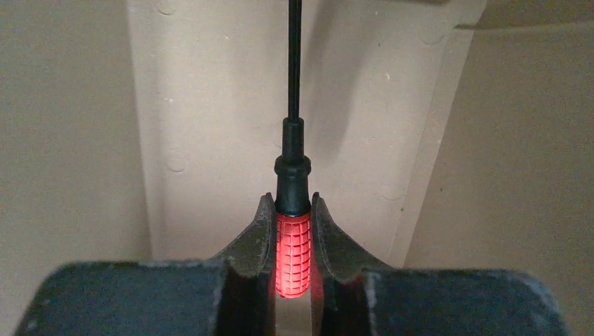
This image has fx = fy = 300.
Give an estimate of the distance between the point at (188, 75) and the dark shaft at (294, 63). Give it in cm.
9.4 cm
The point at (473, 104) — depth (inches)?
6.1 in
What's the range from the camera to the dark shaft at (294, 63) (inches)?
4.6 in
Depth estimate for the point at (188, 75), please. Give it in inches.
7.2 in
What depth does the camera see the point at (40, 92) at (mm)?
123 mm
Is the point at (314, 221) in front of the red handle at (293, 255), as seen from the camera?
yes
